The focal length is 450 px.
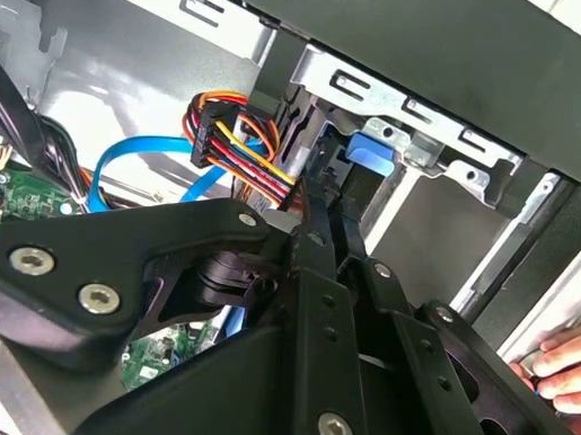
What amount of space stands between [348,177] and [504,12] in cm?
7.1

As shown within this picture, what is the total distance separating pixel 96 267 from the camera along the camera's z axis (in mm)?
77

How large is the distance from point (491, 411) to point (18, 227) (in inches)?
4.11

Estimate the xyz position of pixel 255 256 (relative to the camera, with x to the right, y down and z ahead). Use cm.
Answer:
(-0.9, 1.0, 11.3)

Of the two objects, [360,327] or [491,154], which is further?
[491,154]

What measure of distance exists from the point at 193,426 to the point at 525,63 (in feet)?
0.44

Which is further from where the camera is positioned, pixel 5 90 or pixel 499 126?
pixel 5 90

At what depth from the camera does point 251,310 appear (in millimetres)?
118

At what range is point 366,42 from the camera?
0.419 feet

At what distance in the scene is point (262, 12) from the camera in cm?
12.6

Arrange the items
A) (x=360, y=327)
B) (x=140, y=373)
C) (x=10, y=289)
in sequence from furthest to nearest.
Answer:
(x=140, y=373)
(x=360, y=327)
(x=10, y=289)

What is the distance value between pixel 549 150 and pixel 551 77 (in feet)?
0.08

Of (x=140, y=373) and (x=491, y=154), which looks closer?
(x=491, y=154)

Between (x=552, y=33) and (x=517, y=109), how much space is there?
2.3 cm

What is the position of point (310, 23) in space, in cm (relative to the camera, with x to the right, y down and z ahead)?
(0.6, -5.3, 12.5)

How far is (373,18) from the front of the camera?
0.12 m

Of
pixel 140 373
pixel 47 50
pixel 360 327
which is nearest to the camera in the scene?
pixel 360 327

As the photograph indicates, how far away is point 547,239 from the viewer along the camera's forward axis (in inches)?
6.26

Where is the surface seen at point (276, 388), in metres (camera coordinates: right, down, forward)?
(-0.002, 0.029, 0.075)

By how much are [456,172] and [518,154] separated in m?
0.02

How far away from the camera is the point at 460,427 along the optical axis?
0.07 m

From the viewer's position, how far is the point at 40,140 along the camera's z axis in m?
0.20

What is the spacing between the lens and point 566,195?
0.508 ft
